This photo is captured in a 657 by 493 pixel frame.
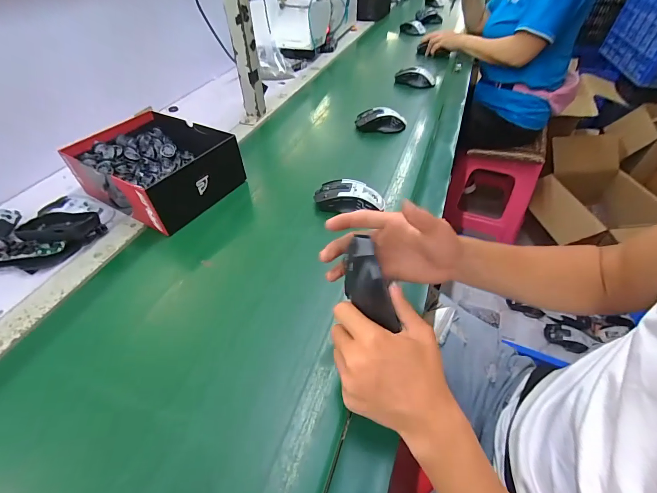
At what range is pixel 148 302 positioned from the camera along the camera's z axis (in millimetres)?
424

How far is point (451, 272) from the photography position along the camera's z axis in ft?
1.165

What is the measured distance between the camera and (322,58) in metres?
1.115

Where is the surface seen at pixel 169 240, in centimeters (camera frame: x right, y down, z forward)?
(-24.7, -0.9, 50.3)

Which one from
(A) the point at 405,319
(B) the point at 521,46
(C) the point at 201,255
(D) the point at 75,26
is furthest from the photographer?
(B) the point at 521,46

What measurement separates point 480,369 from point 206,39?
1.084m

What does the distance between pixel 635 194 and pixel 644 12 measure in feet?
3.701

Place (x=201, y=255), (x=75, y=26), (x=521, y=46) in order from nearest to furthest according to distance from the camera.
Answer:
(x=201, y=255) → (x=75, y=26) → (x=521, y=46)

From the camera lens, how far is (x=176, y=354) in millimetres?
383

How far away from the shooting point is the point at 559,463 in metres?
0.331

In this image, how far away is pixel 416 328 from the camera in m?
0.288

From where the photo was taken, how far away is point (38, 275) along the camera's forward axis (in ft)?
1.519

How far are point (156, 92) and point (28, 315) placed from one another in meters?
0.734

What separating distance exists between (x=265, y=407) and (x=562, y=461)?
308 mm

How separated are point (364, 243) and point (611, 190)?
5.478ft

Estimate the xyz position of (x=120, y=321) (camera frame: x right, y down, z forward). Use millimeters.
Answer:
(-260, 94, 406)

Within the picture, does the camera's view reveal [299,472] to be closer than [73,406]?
Yes

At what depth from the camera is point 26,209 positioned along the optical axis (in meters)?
0.615

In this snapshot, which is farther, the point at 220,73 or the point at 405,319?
the point at 220,73

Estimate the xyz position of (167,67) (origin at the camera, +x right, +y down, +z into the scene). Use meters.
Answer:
(-0.453, -0.504, 0.910)

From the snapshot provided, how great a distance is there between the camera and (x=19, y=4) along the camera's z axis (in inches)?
23.96

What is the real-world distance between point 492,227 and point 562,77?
554mm

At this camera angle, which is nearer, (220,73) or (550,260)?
(550,260)
